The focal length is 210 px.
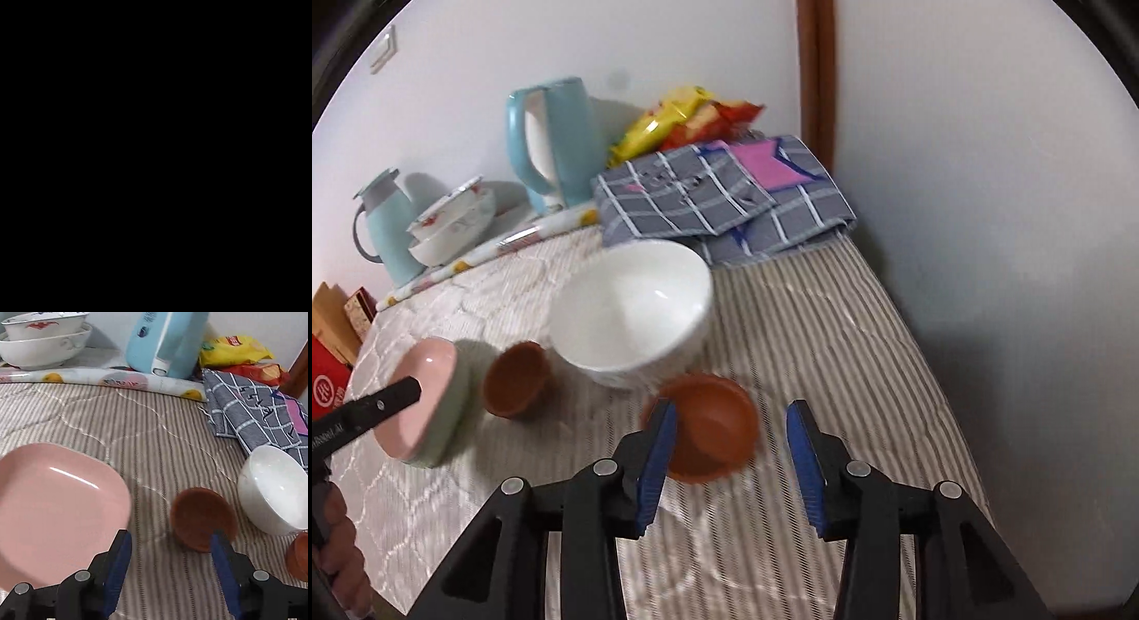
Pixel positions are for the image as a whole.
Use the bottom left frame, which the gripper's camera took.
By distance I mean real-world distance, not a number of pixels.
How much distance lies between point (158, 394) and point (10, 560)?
0.33m

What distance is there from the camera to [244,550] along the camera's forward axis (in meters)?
0.21

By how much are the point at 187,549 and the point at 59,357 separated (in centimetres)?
35.3

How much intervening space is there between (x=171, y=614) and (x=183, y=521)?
0.09 m

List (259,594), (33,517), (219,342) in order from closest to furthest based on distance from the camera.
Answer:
(259,594) < (33,517) < (219,342)

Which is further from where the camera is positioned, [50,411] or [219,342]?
[219,342]

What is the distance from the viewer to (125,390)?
345 mm

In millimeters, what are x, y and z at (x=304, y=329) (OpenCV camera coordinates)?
(423, -416, 403)

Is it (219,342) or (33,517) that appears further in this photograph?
(219,342)

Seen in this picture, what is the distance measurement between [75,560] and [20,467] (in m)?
0.11

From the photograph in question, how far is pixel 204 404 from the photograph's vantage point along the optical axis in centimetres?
38.1

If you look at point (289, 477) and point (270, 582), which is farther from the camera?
point (289, 477)

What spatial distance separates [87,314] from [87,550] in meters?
0.38

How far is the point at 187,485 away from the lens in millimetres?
252

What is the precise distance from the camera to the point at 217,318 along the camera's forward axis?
16.34 inches

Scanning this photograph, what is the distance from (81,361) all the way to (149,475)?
0.30 m

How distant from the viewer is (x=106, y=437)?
0.27 m

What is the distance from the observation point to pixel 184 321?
0.25 metres

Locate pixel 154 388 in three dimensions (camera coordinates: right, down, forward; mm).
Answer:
(0, -132, 346)

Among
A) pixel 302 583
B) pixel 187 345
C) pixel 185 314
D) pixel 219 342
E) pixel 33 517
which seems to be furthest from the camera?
pixel 219 342

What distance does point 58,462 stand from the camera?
0.660 ft

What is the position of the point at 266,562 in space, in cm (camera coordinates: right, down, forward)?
(13.4, 11.5, 20.8)

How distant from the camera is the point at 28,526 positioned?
0.17 metres
